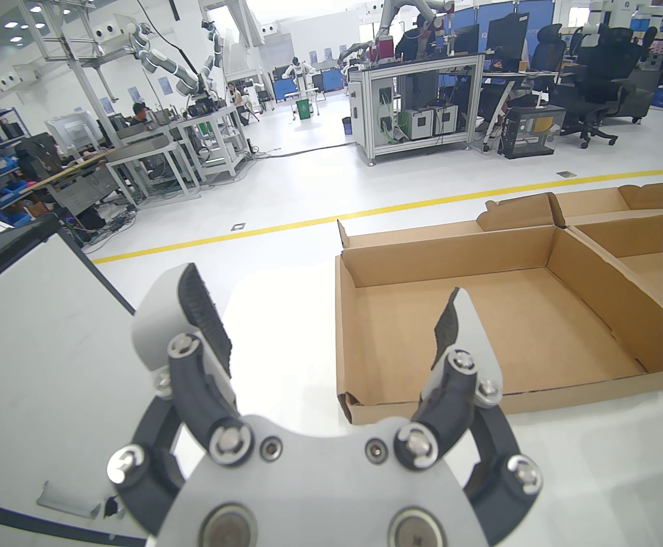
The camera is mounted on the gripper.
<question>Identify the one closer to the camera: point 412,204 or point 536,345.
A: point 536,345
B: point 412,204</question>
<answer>A</answer>
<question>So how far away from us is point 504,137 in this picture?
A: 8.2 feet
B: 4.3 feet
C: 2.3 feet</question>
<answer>A</answer>
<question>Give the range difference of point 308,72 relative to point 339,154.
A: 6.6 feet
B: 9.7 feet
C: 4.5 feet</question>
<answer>A</answer>
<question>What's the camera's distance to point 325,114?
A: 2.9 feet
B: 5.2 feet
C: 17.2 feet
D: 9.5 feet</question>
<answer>C</answer>
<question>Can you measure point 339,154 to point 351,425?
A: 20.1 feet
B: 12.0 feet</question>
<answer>B</answer>
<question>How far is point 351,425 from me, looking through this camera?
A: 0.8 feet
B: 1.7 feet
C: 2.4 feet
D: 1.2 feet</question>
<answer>A</answer>
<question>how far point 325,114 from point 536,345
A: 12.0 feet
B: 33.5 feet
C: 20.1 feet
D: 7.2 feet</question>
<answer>C</answer>
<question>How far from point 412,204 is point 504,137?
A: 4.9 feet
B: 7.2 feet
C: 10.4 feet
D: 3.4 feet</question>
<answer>A</answer>
